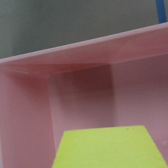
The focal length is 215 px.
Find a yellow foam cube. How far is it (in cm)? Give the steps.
Position in the image: (109, 155)
Edge pixels: (56, 155), (162, 155)
Apparent size = 162 - 56 = 106 px
Real size ≈ 4.9 cm
Depth = focal length * real size / apparent size = 215 * 4.9 / 106 = 9.9 cm
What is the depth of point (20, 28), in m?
0.34
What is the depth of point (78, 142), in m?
0.11
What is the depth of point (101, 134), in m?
0.12
